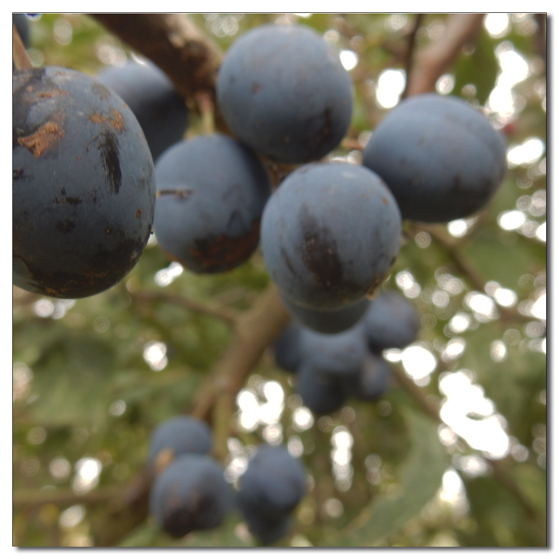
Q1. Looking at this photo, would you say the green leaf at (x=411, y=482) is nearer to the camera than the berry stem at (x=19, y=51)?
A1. No

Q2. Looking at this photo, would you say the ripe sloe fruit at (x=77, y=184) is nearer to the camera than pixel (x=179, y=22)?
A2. Yes

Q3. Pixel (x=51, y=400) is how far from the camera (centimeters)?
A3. 11.7

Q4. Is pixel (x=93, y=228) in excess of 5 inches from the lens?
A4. No

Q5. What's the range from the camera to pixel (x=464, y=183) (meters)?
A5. 0.068

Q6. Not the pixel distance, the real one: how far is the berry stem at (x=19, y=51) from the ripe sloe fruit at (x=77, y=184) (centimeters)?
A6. 1.0

